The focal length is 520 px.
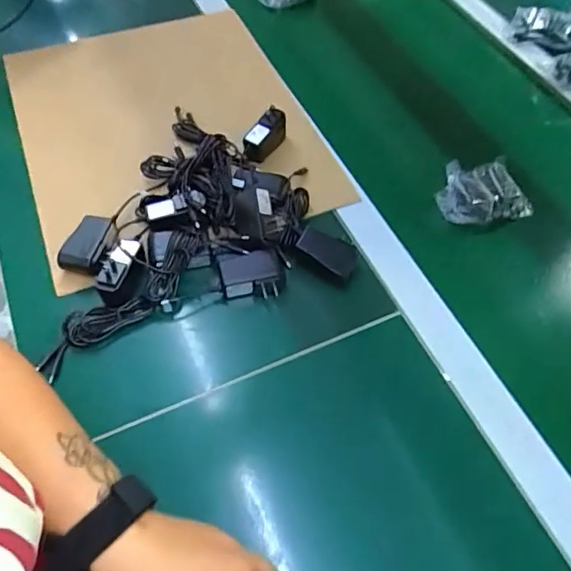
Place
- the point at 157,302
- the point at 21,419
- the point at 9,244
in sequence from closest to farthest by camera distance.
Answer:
the point at 21,419, the point at 157,302, the point at 9,244

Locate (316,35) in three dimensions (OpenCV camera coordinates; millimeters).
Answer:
(75, -613, 1252)

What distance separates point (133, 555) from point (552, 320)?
1009 mm

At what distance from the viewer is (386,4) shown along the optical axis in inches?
43.48

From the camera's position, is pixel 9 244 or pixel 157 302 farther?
pixel 9 244

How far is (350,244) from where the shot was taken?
604 millimetres

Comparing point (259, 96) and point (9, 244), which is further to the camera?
point (259, 96)

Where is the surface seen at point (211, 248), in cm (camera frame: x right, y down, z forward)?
(-8.7, -4.3, 60.1)

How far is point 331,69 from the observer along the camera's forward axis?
134.1 centimetres

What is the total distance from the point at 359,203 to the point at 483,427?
306mm

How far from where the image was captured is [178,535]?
30.9 cm

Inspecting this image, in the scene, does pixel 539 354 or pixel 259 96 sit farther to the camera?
pixel 539 354

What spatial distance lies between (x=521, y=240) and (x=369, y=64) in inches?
23.16

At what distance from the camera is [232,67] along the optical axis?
2.647ft

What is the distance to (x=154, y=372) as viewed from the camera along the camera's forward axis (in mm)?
559

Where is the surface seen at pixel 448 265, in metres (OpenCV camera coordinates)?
(0.331, -0.040, 1.044)

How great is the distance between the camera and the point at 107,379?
556 mm

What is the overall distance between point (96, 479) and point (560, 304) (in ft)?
3.284

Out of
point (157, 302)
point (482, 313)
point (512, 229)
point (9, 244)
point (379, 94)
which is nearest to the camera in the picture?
point (157, 302)

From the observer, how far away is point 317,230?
2.019 ft

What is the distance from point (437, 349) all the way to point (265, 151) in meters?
0.343

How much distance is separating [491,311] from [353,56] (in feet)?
2.272

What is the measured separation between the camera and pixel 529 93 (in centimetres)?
82.7
